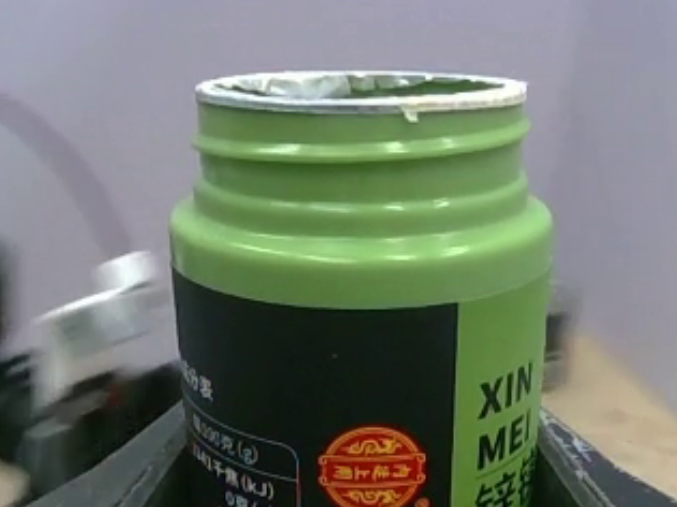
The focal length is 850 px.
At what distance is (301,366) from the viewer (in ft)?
0.307

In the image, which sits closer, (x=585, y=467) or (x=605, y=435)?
(x=585, y=467)

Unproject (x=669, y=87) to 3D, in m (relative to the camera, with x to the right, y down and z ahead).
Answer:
(0.318, -0.160, 0.811)

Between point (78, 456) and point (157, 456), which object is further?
point (78, 456)

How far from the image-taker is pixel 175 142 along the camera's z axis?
85.2 cm

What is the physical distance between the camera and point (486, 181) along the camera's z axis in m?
0.095

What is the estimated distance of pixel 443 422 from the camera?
0.096m

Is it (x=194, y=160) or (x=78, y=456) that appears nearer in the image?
(x=78, y=456)

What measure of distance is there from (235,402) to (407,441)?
21 mm

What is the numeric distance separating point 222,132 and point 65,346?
1.272ft

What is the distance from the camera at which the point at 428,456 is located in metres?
0.097

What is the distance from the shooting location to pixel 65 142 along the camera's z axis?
2.664 ft

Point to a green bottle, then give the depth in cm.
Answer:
(357,497), 9.7 cm

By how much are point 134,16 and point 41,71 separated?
97mm

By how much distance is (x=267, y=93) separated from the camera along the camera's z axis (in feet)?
0.363

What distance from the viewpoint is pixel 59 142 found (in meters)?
0.809

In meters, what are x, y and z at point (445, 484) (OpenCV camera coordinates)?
(0.013, 0.027, 0.098)

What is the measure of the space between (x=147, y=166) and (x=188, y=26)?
0.461ft
